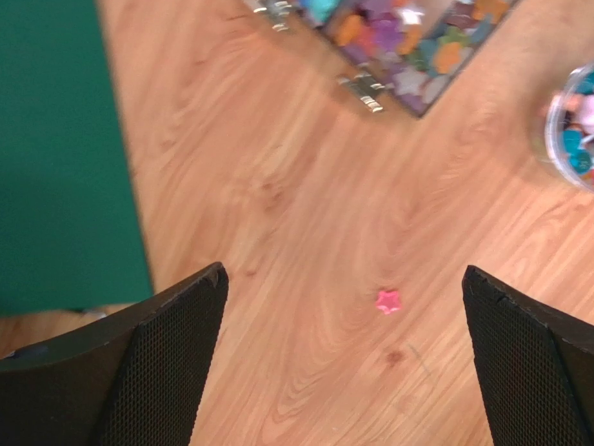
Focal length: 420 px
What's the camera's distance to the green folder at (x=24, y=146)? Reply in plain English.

Roughly 13.5 inches.

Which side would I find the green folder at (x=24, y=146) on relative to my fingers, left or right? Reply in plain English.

Left for the green folder at (x=24, y=146).

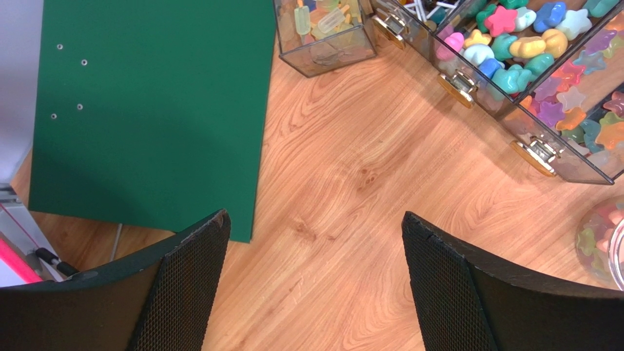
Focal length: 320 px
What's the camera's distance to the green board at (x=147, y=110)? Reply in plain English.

Roughly 14.6 inches.

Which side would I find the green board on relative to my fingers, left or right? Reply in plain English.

Left for the green board.

